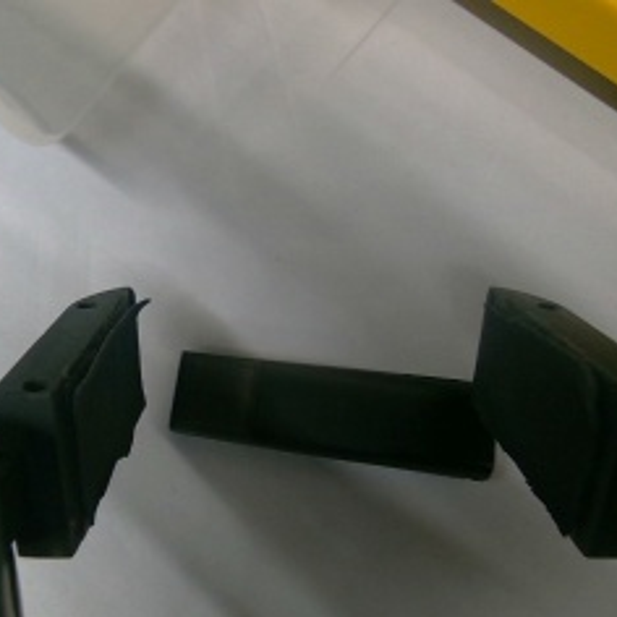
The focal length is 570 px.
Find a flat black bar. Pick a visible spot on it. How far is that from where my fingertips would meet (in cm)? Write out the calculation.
Where the fingertips would meet: at (308, 346), depth ~ 11.2 cm
Flat black bar: at (333, 414), depth ~ 10.7 cm
Ahead = object depth - fingertip depth = 10.7 - 11.2 = -0.5 cm
Right of the fingertips ~ 0.4 cm
Down from the fingertips ~ 1.2 cm
Distance = sqrt(ahead**2 + right**2 + down**2) = sqrt((-0.5)**2 + 0.4**2 + 1.2**2) = 1.4 cm
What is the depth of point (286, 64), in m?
0.133
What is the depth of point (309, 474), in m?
0.113
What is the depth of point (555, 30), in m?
0.120
